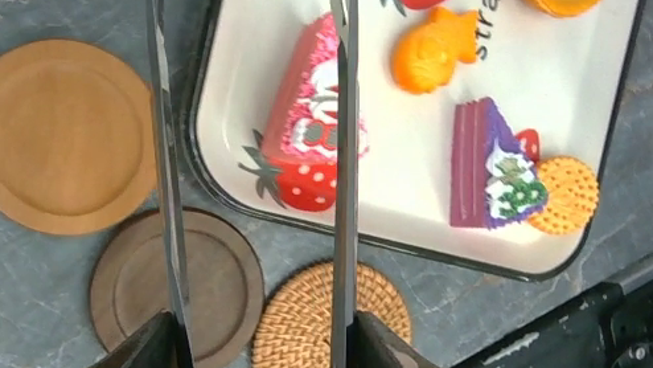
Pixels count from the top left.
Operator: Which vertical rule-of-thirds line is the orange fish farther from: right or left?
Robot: left
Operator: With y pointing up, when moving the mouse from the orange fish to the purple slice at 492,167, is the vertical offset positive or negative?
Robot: negative
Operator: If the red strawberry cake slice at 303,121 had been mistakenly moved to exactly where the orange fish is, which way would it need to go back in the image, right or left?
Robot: left
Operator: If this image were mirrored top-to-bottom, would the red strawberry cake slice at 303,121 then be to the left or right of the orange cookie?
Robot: left
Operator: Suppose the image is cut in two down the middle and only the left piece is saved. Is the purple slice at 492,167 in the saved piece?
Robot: no
